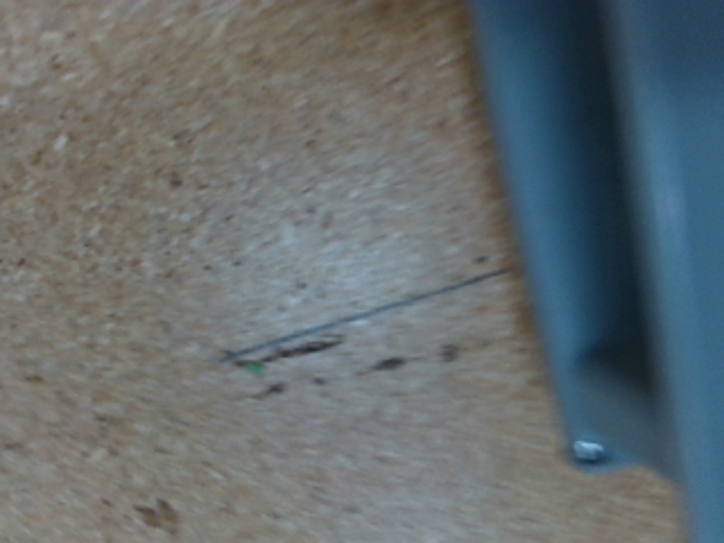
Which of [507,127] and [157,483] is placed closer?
[507,127]

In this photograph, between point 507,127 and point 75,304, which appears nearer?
point 507,127

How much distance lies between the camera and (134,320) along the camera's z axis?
138 millimetres

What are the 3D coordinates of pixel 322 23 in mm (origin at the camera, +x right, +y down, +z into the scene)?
(-9, -45, 127)

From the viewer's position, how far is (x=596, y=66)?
0.085 meters

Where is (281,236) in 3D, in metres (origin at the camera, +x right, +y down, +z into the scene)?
(-0.018, -0.006, 0.136)

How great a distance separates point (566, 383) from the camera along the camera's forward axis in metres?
0.119

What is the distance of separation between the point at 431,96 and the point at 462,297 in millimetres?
40

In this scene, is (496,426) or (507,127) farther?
(496,426)

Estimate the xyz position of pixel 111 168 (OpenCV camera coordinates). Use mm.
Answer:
(-49, -19, 131)

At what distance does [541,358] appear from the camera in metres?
0.144

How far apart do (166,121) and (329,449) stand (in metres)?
0.074

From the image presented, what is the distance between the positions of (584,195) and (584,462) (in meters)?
0.047

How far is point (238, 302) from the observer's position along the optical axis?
0.138 metres

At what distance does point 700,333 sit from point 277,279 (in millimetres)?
82

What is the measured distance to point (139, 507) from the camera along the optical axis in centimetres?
14.7

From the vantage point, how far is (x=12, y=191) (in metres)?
0.131

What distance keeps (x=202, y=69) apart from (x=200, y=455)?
7.8 cm

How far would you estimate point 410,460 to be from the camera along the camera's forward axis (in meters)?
0.149

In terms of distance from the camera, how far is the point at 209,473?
0.146 m

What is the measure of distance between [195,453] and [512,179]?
0.086 m
